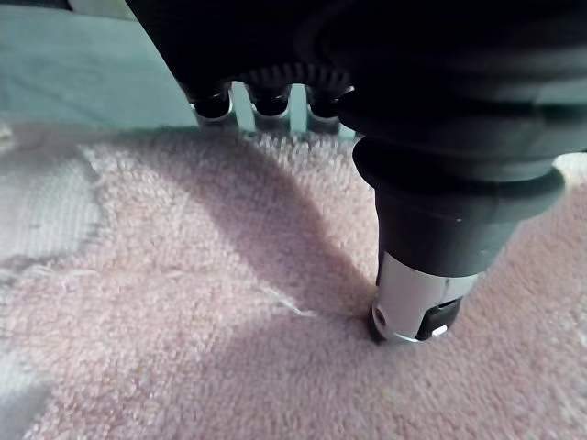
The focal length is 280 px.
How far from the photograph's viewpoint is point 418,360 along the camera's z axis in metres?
0.088

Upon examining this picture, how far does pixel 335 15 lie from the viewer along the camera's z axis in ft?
0.261

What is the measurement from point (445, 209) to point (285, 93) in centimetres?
10.4

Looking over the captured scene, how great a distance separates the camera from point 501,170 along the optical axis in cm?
5.1

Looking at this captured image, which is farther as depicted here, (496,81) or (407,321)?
(407,321)

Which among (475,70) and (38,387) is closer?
(475,70)

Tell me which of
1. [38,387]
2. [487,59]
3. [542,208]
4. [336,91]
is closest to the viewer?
[487,59]

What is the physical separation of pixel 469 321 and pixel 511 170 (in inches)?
2.07

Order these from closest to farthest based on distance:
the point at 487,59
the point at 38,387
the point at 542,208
the point at 487,59 → the point at 542,208 → the point at 38,387

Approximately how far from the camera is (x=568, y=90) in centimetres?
4.1

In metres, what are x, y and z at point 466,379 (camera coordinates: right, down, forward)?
(0.051, 0.047, 0.085)

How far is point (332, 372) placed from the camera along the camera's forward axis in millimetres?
94

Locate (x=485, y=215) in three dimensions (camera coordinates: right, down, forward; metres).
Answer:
(0.041, -0.003, 0.062)

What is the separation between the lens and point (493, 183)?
0.054 meters

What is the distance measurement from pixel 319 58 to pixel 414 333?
0.094 m

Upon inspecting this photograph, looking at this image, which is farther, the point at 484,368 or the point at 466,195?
the point at 484,368

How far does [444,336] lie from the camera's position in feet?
0.278

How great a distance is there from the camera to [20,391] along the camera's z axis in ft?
0.316

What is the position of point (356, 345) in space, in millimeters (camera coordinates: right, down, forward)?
(18, 39, 93)

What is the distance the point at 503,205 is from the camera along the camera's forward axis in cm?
5.7

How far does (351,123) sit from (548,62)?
1.60 inches

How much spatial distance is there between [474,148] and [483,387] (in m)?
0.076
